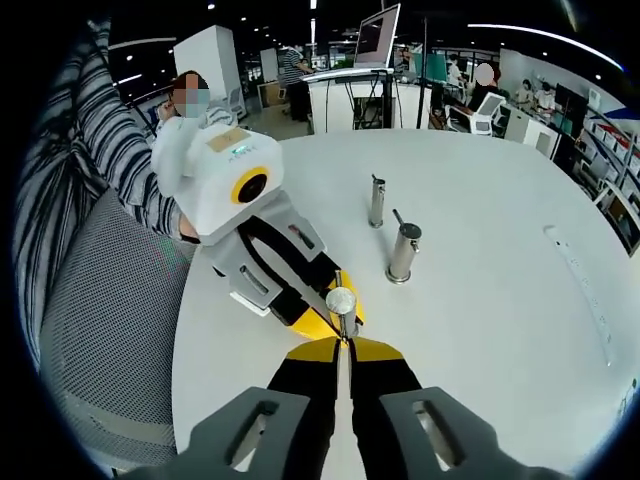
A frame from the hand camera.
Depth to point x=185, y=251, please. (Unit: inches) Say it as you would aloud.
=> Eleven inches.
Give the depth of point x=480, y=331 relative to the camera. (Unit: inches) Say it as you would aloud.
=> Six inches.
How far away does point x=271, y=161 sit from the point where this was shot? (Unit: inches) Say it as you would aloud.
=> Four inches.
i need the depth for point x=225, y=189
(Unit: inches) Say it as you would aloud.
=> Four inches.
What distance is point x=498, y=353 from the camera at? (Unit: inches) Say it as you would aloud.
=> Five inches.
